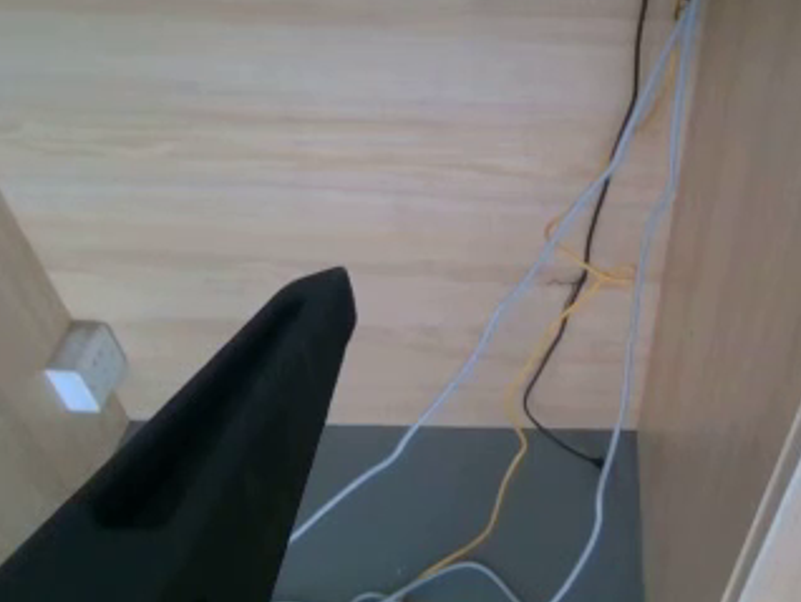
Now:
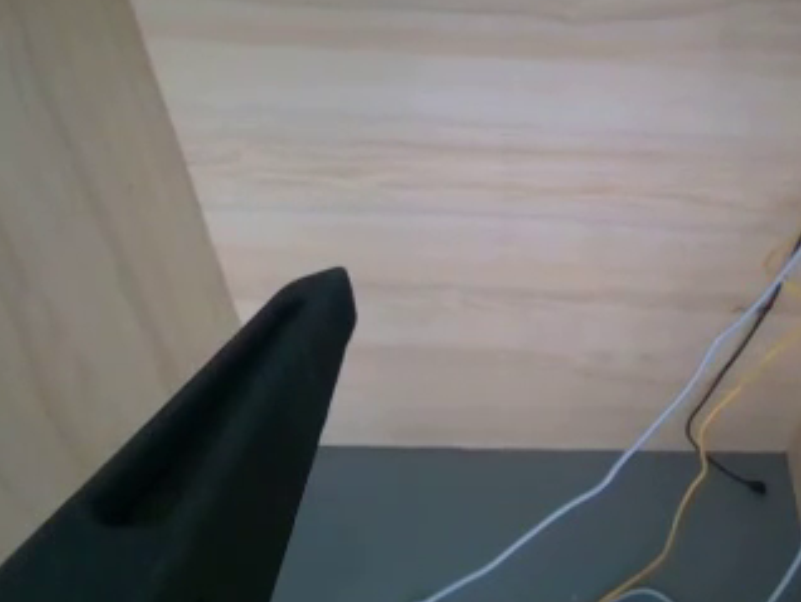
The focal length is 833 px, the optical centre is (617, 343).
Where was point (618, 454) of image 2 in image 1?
[463, 430]
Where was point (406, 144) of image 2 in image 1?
[184, 112]
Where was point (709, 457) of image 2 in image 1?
[546, 433]
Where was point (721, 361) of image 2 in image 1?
[549, 336]
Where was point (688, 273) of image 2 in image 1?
[496, 245]
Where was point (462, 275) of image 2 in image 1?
[270, 246]
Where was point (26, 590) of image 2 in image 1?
on the gripper
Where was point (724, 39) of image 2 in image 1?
[475, 3]
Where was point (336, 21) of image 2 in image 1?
out of view
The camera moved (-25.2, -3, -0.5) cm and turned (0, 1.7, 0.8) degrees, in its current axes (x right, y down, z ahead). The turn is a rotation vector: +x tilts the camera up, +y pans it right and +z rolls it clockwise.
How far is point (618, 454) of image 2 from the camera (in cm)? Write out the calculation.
In image 1: (463, 430)
Lens distortion: small
Corrected for the turn = (463, 430) rotated by (0, -1.7, -0.8) degrees = (439, 433)
Shift in x = 439 − 618 = -179 px
Pixels from centre = 439 − 617 = -178 px
Depth = (focal length × move right − pixels from centre × move ahead) ÷ shift = (833 × (-25.2) − (-178) × (-0.5)) ÷ (-179) = (-20991.6 − 89) ÷ (-179) = -21080.6 ÷ (-179) = 117.8 cm
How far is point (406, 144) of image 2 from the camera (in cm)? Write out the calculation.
In image 1: (184, 112)
Lens distortion: small
Corrected for the turn = (184, 112) rotated by (0, -1.7, -0.8) degrees = (149, 115)
Shift in x = 149 − 406 = -257 px
Pixels from centre = 149 − 617 = -468 px
Depth = (focal length × move right − pixels from centre × move ahead) ÷ shift = (833 × (-25.2) − (-468) × (-0.5)) ÷ (-257) = (-20991.6 − 234) ÷ (-257) = -21225.6 ÷ (-257) = 82.6 cm
